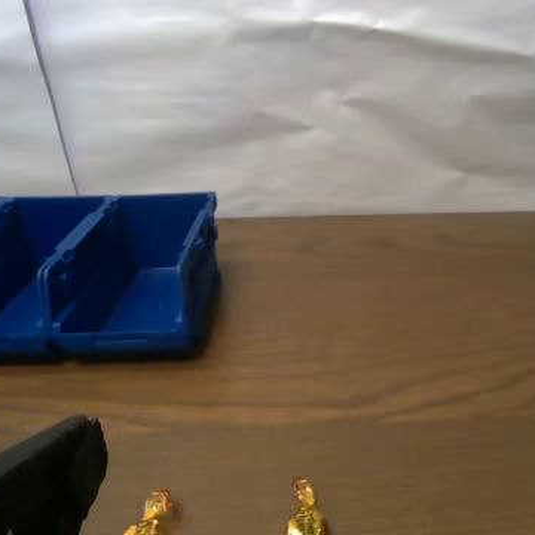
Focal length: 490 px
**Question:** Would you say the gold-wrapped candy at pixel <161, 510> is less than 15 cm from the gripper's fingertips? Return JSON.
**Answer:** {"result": false}

